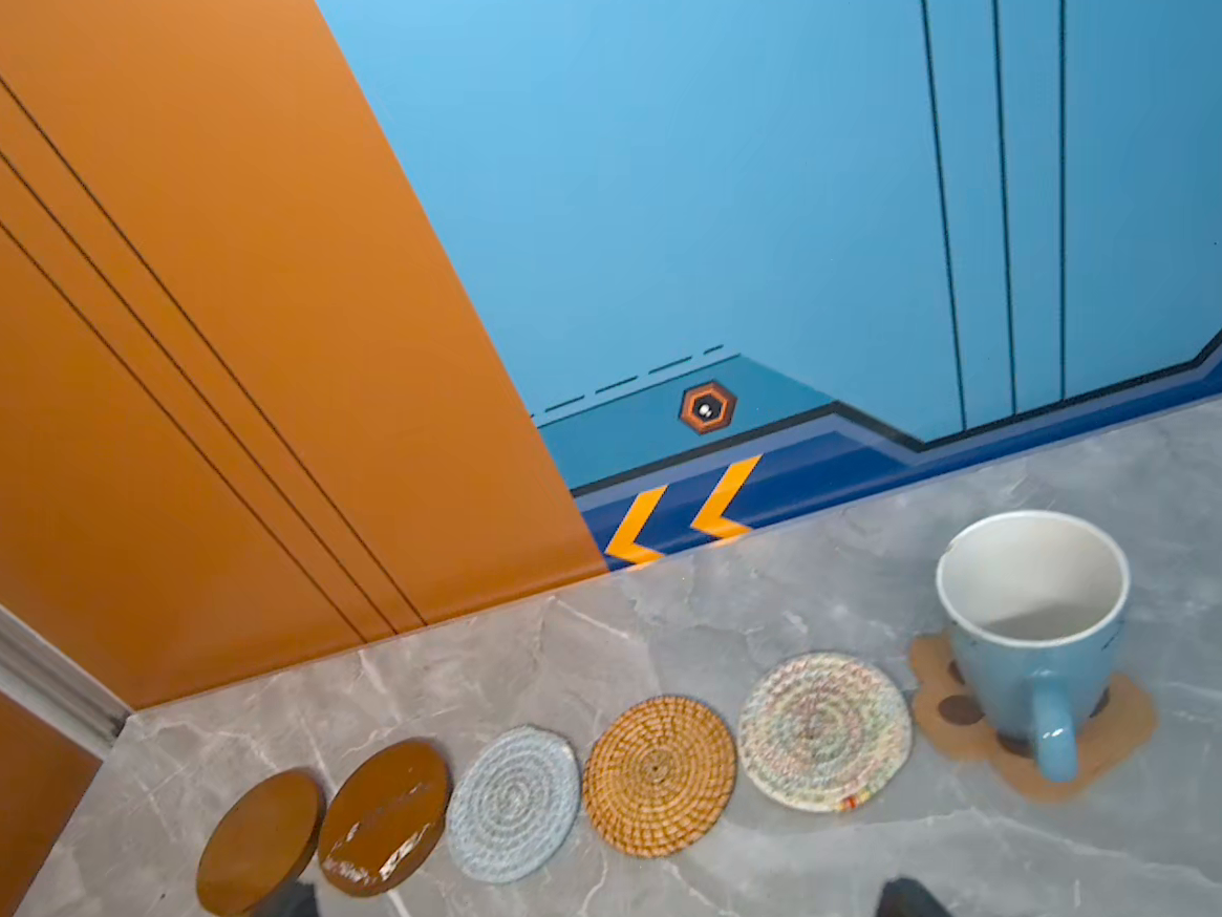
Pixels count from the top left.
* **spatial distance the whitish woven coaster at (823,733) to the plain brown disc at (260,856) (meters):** 0.437
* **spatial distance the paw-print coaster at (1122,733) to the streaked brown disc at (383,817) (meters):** 0.481
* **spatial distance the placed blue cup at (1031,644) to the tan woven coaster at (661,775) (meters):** 0.243
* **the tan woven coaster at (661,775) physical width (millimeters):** 107
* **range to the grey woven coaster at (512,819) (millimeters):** 490
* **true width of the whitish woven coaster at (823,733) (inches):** 4.0
